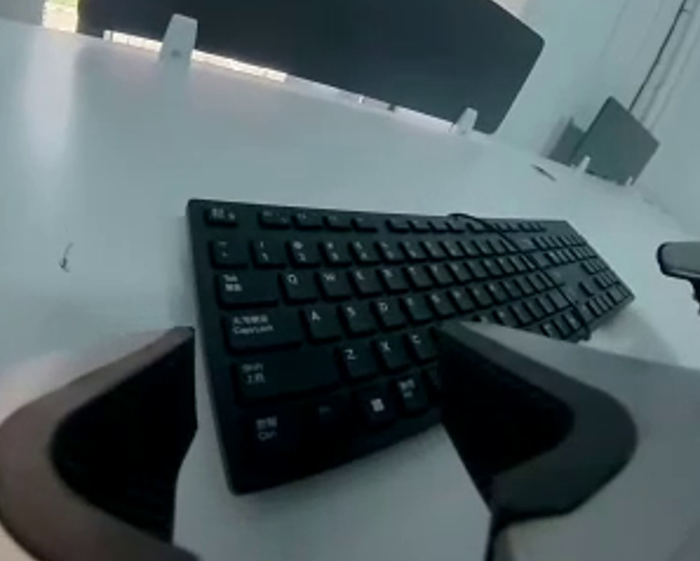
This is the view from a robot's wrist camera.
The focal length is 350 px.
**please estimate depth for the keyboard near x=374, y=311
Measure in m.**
It's 0.171 meters away.

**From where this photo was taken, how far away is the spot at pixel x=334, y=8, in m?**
Somewhere near 0.361 meters.

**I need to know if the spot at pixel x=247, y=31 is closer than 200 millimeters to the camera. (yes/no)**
No

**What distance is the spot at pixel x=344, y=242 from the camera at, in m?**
Looks like 0.193 meters.

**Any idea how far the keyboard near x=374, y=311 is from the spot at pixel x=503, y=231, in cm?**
18.2 centimeters

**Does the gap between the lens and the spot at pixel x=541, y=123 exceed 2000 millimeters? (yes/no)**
No

